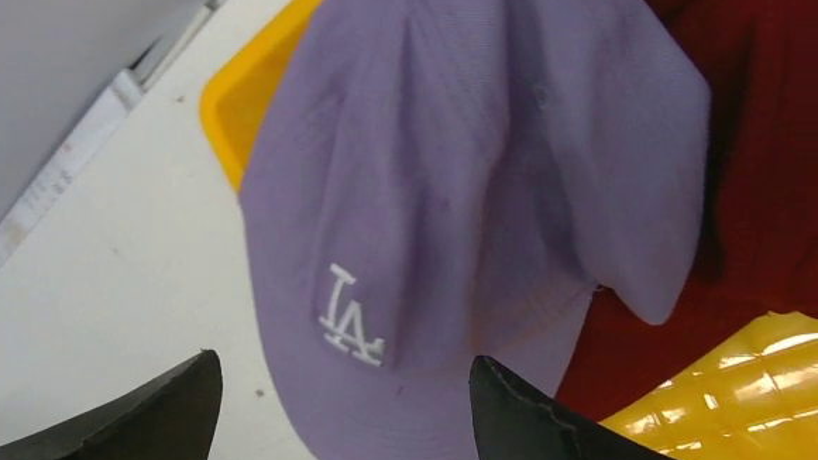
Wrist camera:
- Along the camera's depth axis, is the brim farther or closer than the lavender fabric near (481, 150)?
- farther
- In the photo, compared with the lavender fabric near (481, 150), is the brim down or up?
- down
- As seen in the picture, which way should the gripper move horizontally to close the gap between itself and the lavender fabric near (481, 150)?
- right
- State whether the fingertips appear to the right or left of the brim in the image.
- left
